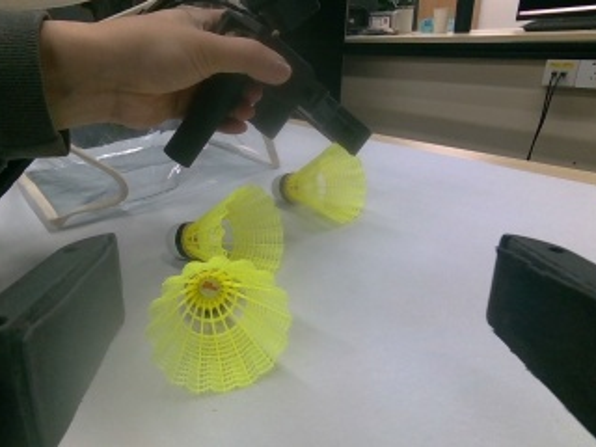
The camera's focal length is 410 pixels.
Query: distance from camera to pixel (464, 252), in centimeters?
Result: about 29.3 cm
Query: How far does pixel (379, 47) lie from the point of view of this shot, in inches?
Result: about 69.4 in
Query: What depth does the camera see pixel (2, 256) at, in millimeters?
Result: about 298 mm
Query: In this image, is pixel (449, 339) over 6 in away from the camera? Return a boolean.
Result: true
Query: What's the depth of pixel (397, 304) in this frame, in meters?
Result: about 0.242 m
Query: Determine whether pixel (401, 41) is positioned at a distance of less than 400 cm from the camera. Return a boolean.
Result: true
